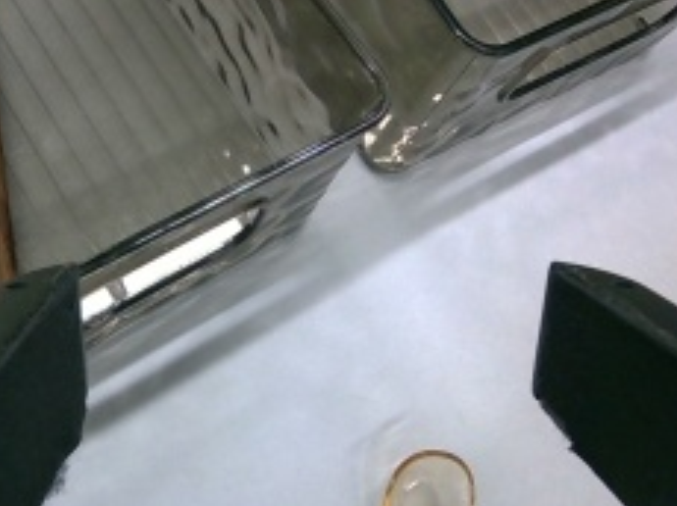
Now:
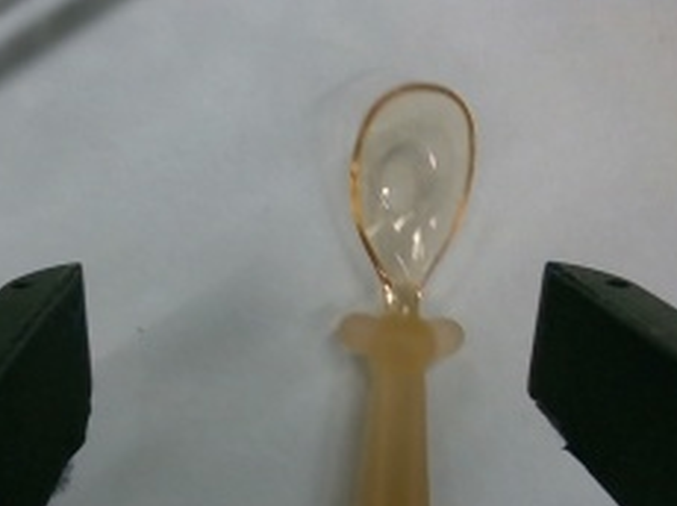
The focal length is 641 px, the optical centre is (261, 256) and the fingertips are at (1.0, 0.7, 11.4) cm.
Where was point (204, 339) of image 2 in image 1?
out of view
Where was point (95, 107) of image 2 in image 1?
[190, 441]
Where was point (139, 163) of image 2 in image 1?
[220, 488]
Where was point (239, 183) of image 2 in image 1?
out of view
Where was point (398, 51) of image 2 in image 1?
[415, 406]
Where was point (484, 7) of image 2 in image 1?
[477, 379]
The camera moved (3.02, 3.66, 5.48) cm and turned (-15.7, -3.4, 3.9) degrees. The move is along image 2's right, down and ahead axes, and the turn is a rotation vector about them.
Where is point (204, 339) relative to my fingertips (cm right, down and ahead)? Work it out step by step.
In image 1: out of view, so can't triangulate
Estimated depth: about 14.4 cm
Right of the camera = (x - centre x) * depth / focal length = (204 - 261) * 14.4 / 641 = -1.3 cm
Down from the camera = (y - centre y) * depth / focal length = (339 - 256) * 14.4 / 641 = 1.9 cm
Offset = (right, down, depth) - fingertips = (-1.3, 1.9, 14.4) - (1.0, 0.7, 11.4) = (-2.3, 1.2, 3.0) cm
Between the fingers? no
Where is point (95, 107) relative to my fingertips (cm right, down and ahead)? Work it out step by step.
In image 1: (190, 441)
Lens distortion: small
With the camera's turn undone = (190, 441) rotated by (15.7, 3.4, -3.9) degrees = (237, 263)
Shift in y = 263 - 107 = 156 px
Pixels from centre = 263 - 256 = 7 px
Depth = (focal length * move down - pixels from centre * move ahead) / shift = (641 * 3.66 - 7 * 5.48) / 156 = (2346.06 - 38.36) / 156 = 2307.7 / 156 = 14.8 cm
Right of the camera = (x - centre x) * depth / focal length = (95 - 261) * 14.8 / 641 = -3.8 cm
Down from the camera = (y - centre y) * depth / focal length = (107 - 256) * 14.8 / 641 = -3.4 cm
Offset = (right, down, depth) - fingertips = (-3.8, -3.4, 14.8) - (1.0, 0.7, 11.4) = (-4.8, -4.1, 3.4) cm
Between the fingers? no
